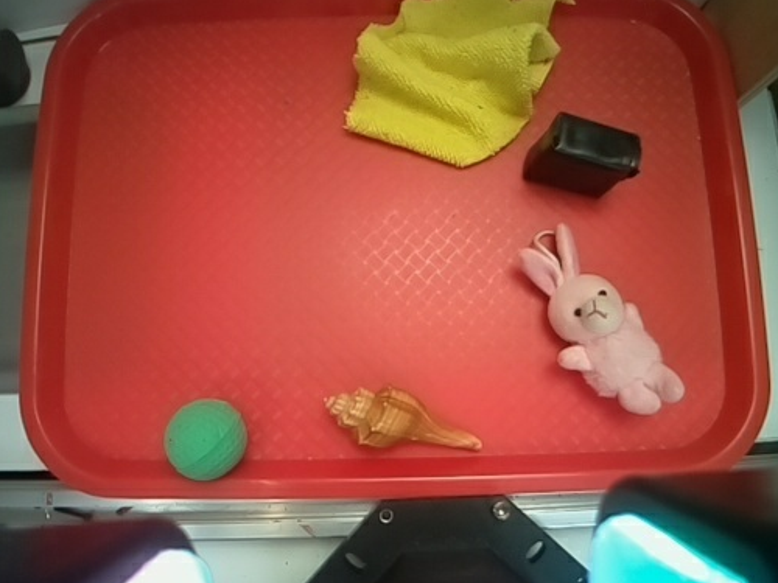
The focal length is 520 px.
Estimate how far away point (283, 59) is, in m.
0.30
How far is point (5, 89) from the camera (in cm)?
30.1
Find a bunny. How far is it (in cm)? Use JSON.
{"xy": [615, 355], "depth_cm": 26.1}
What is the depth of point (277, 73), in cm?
30.3
